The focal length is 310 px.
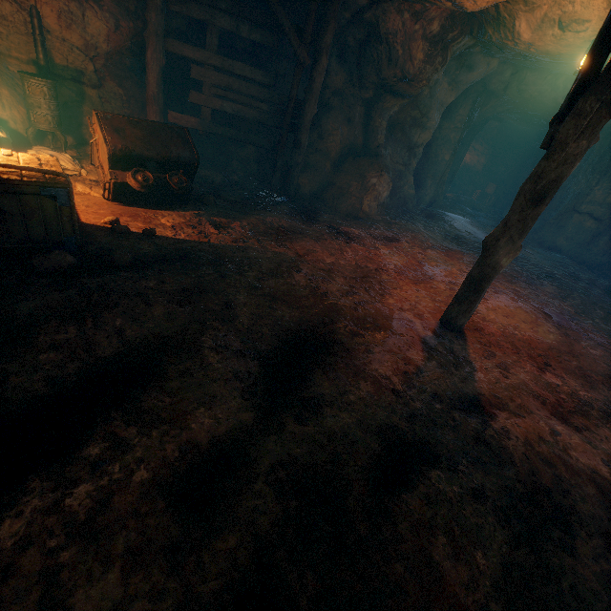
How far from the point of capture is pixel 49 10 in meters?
5.70

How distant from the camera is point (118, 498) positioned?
1.78 meters

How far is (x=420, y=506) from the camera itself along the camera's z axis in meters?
2.18

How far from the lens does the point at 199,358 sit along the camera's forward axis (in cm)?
281

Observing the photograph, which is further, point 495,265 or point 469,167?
point 469,167

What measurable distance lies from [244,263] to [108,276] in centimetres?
178

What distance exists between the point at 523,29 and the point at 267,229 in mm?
6570

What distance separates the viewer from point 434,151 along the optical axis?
41.0 feet

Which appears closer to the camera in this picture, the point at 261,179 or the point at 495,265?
the point at 495,265

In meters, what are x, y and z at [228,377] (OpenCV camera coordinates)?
(-0.69, 0.65, 2.75)

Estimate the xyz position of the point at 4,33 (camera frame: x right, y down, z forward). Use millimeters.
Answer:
(-5685, -5126, 5766)

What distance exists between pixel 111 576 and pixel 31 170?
389cm

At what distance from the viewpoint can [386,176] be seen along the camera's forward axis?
8.84 metres

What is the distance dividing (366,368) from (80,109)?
8493 millimetres

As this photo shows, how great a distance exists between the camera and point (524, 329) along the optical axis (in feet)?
17.5

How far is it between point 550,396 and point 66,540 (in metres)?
5.02

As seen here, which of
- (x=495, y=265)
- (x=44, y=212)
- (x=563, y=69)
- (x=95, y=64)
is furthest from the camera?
(x=563, y=69)

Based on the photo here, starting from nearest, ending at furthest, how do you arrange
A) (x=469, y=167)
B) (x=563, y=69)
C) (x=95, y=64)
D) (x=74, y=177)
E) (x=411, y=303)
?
1. (x=411, y=303)
2. (x=74, y=177)
3. (x=95, y=64)
4. (x=563, y=69)
5. (x=469, y=167)

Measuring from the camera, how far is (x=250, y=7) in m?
6.39

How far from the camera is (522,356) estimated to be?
15.4ft

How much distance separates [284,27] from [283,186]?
3.35 meters

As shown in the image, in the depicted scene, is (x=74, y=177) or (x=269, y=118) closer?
(x=74, y=177)

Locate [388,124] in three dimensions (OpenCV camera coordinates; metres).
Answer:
(2.82, -6.18, 10.44)
